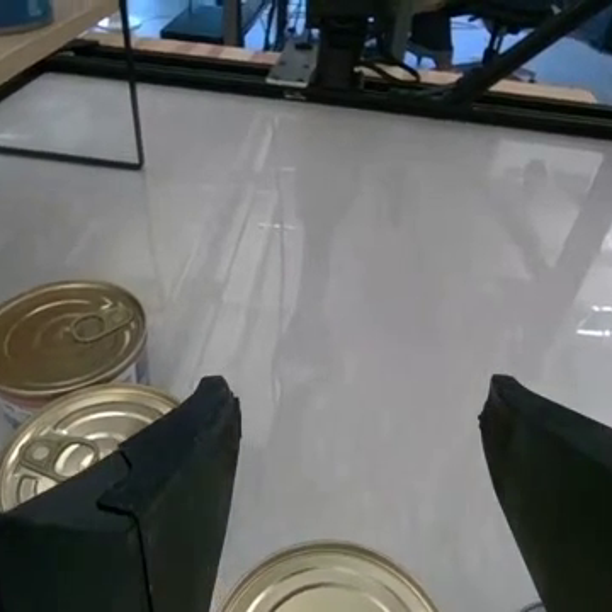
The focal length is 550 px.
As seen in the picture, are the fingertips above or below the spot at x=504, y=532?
In the picture, the fingertips are above the spot at x=504, y=532.

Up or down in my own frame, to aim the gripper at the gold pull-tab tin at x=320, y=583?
Go down.

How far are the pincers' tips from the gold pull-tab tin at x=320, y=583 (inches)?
It's 4.8 in.

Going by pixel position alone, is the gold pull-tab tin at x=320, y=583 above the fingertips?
No.

